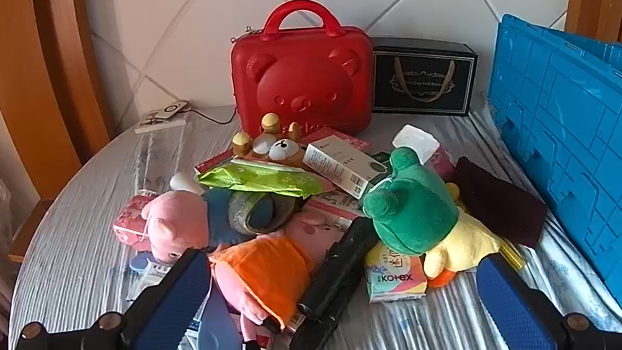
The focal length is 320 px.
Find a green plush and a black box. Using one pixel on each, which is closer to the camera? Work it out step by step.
Green plush: pixel (413, 211), depth ≈ 37.0 cm
Black box: pixel (418, 76), depth ≈ 74.5 cm
Comparison: 37.0 < 74.5
Answer: green plush
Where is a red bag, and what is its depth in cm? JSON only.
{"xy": [310, 76], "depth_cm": 59.4}
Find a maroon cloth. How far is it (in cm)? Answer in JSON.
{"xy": [512, 213], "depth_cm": 47.2}
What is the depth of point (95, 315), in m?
0.336
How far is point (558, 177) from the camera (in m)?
0.459
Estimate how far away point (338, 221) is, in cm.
44.3
